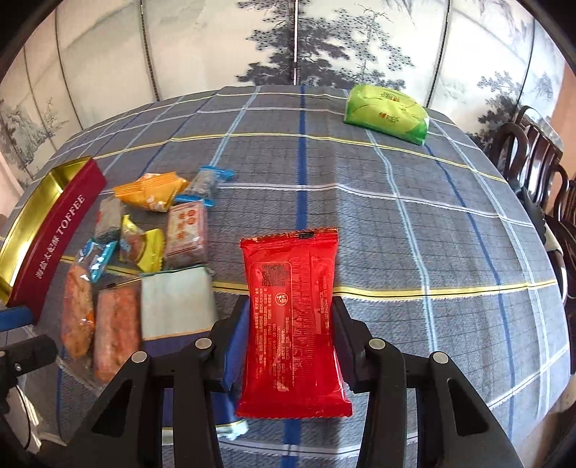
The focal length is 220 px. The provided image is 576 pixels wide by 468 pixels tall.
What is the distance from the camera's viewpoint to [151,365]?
62mm

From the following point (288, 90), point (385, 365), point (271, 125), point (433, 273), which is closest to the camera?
point (385, 365)

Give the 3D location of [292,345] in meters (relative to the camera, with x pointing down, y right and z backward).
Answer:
(0.050, 0.002, -0.101)

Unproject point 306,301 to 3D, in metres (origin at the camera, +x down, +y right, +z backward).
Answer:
(0.029, 0.009, -0.111)

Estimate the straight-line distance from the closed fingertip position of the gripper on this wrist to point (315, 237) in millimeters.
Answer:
43

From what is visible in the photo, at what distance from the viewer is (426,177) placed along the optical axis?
0.236 m

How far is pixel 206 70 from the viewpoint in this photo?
19.82 inches

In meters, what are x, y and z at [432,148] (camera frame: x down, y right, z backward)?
(-0.160, 0.239, -0.288)

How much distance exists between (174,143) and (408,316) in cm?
35.6

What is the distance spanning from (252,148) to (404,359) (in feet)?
0.873

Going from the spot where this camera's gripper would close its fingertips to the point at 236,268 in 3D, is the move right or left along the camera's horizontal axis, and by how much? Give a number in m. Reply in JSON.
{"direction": "left", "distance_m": 0.040}

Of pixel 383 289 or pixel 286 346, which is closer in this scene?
pixel 286 346

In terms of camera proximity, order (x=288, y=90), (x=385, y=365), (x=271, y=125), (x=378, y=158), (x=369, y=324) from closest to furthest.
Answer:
(x=385, y=365)
(x=369, y=324)
(x=378, y=158)
(x=271, y=125)
(x=288, y=90)

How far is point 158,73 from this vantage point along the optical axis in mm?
487

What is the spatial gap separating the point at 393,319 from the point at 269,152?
8.73 inches

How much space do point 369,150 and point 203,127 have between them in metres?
0.254

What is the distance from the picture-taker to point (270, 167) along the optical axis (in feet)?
0.764

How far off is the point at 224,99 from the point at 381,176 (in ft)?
1.205

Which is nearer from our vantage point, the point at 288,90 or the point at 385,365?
the point at 385,365

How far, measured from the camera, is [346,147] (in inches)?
10.28

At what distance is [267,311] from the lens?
0.110 meters

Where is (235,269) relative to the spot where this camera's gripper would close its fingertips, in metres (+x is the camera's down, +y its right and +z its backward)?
(-0.017, -0.041, -0.032)

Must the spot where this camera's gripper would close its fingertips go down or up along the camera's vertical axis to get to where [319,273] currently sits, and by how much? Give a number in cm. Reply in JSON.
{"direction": "up", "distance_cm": 2.0}

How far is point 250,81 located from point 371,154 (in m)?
0.532

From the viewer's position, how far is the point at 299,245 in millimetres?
128

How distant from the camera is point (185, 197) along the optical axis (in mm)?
188
